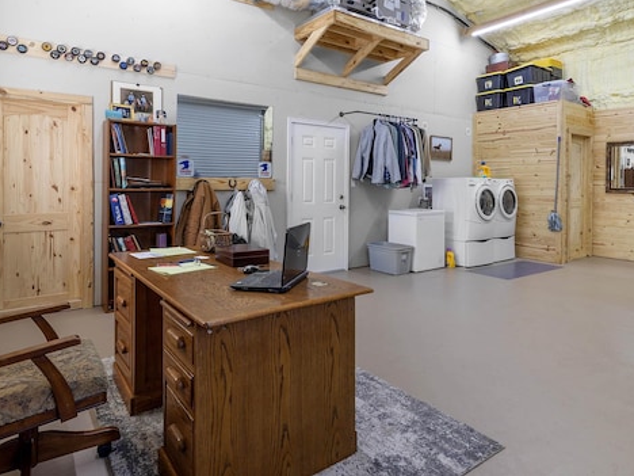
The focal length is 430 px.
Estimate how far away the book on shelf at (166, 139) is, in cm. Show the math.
Opposite edges: (167, 127), (167, 155)
True size ~ 27.7 cm
Apparent size = 155 - 127 = 28 px
Depth = focal length * true size / apparent size = 430 * 27.7 / 28 = 425.4 cm
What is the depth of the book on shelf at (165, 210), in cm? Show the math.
Opposite edges: (167, 193), (165, 223)
True size ~ 29.0 cm
Apparent size = sqrt((167 - 165)**2 + (223 - 193)**2) = 30 px
Depth = focal length * true size / apparent size = 430 * 29.0 / 30 = 415.7 cm
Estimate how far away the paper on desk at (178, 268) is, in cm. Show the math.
Opposite edges: (153, 272), (211, 264)
True size ~ 29.5 cm
Apparent size = sqrt((211 - 153)**2 + (272 - 264)**2) = 59 px
Depth = focal length * true size / apparent size = 430 * 29.5 / 59 = 215.0 cm
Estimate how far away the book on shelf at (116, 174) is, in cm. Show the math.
Opposite edges: (114, 157), (116, 188)
True size ~ 28.0 cm
Apparent size = sqrt((116 - 114)**2 + (188 - 157)**2) = 31 px
Depth = focal length * true size / apparent size = 430 * 28.0 / 31 = 388.4 cm
